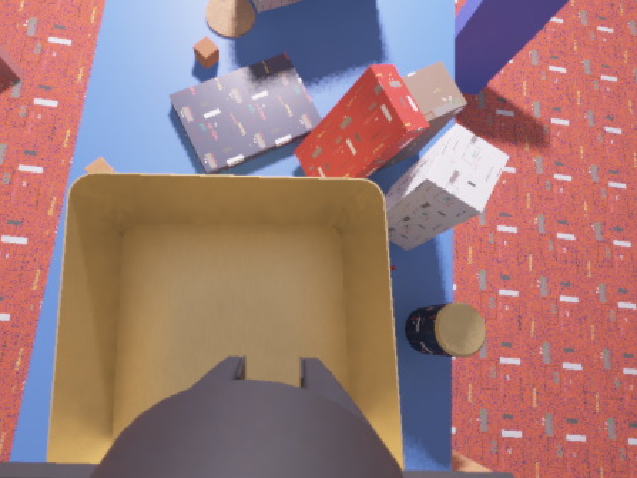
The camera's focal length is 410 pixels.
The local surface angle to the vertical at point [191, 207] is 0°.
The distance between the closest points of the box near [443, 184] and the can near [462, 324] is 9.4 cm.
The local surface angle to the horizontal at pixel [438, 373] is 0°.
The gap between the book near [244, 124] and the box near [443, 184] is 15.1 cm.
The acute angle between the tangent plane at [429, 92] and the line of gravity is 90°.
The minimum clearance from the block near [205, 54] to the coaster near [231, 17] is 3.3 cm.
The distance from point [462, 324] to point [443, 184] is 19.8 cm.
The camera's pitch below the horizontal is 73°.
